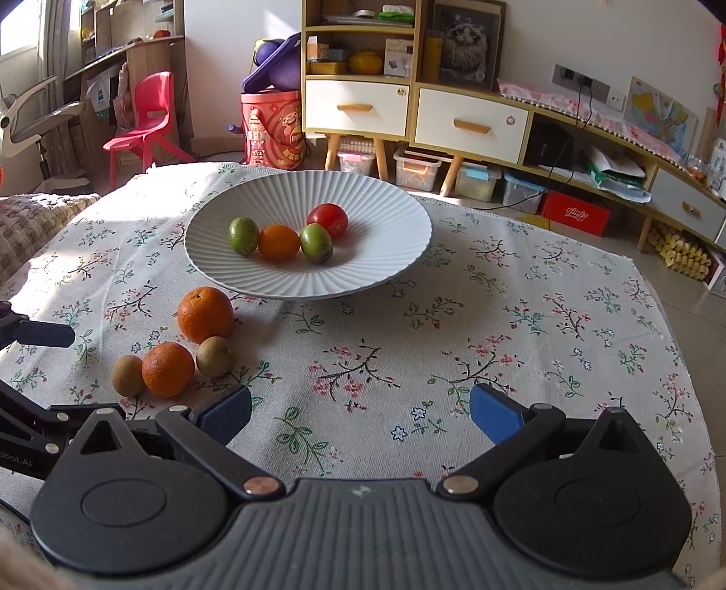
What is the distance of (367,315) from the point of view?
10.05 inches

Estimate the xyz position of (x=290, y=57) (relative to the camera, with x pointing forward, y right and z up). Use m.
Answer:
(0.958, -0.253, 0.909)

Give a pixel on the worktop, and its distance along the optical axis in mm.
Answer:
(522, 318), 264 mm

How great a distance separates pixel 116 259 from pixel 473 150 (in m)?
1.07

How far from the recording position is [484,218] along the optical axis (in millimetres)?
388

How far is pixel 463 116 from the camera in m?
0.93

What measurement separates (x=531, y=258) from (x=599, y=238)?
1062mm

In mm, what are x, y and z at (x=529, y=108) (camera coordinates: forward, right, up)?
(847, 546, 645)

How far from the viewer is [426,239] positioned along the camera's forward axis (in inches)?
10.21

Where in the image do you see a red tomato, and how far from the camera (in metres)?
[328, 220], 0.295 metres

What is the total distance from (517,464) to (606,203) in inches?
55.74

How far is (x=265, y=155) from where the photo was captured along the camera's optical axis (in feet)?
3.92

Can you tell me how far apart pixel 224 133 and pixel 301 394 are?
1.70 m

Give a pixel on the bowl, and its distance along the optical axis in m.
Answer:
(399, 253), 0.259 m

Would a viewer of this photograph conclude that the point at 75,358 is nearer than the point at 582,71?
Yes

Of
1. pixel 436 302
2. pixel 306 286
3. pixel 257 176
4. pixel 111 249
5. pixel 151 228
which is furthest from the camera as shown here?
pixel 257 176

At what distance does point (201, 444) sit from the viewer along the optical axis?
0.218 feet

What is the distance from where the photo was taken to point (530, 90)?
87.9 cm

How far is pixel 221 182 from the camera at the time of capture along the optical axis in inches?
16.08

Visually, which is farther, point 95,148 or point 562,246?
point 95,148
